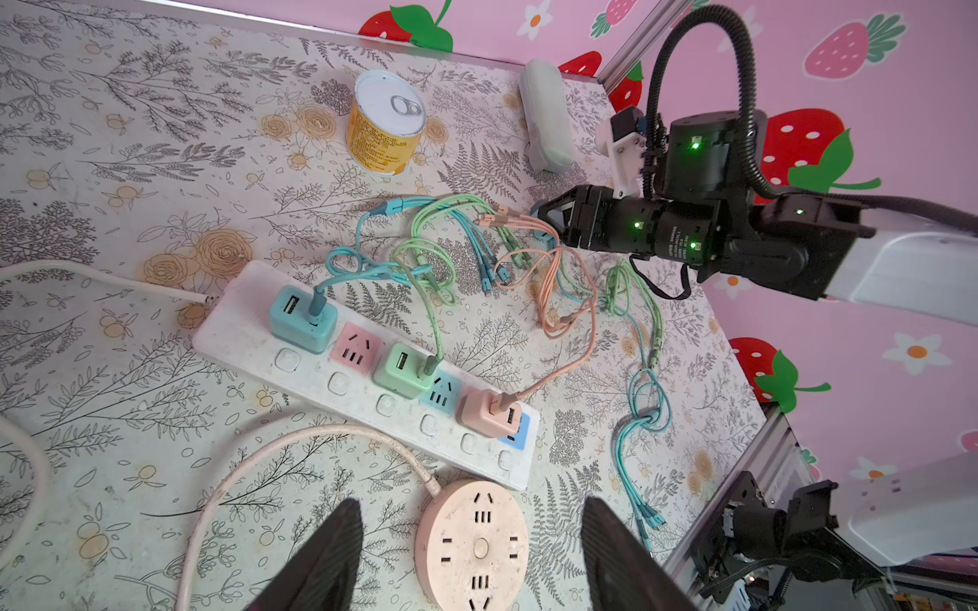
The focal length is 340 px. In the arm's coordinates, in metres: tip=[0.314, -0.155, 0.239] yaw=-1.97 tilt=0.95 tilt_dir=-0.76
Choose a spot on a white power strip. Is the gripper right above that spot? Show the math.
White power strip: at (238, 327)
Going straight down, the gripper lands at: (348, 491)
Offset right in the picture ≈ -0.097 m
Offset up in the picture ≈ 0.108 m
Picture right, in the arm's axes = (cos(yaw), sin(yaw)) = (cos(-1.97), sin(-1.97)) = (-0.389, -0.921)
Picture up, in the arm's axes = (-sin(yaw), cos(yaw)) = (0.921, -0.389)
Move = offset right × picture right + offset up × picture up = -0.097 × (-0.389, -0.921) + 0.108 × (0.921, -0.389) = (0.137, 0.047) m
New position = tip + move = (0.314, -0.155) + (0.137, 0.047) = (0.451, -0.108) m
Distance to move = √(0.137² + 0.047²) = 0.145 m
Lined up (within 0.02 m)? 0.145 ≥ 0.02, so no
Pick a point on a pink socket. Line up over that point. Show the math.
Pink socket: at (355, 344)
Going straight down, the gripper lands at: (348, 491)
Offset right in the picture ≈ -0.013 m (as if seen from straight overhead; perspective puts the point's pixel right of the landing spot)
Offset up in the picture ≈ 0.107 m
Picture right, in the arm's axes = (cos(yaw), sin(yaw)) = (cos(-1.97), sin(-1.97)) = (-0.389, -0.921)
Picture up, in the arm's axes = (-sin(yaw), cos(yaw)) = (0.921, -0.389)
Move = offset right × picture right + offset up × picture up = -0.013 × (-0.389, -0.921) + 0.107 × (0.921, -0.389) = (0.104, -0.030) m
New position = tip + move = (0.314, -0.155) + (0.104, -0.030) = (0.418, -0.185) m
Distance to move = √(0.104² + (-0.030)²) = 0.108 m
Lined up to begin with (within 0.02 m)? 0.108 ≥ 0.02, so no
